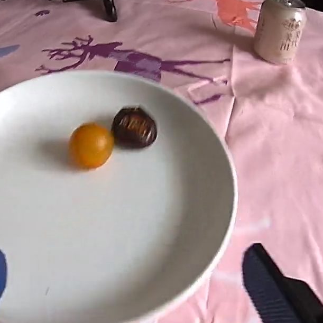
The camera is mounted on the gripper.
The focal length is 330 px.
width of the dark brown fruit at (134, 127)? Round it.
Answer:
4 cm
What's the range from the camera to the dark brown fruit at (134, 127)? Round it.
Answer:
28 cm
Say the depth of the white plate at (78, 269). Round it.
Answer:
23 cm
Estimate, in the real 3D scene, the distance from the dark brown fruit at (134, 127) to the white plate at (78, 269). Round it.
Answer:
13 cm
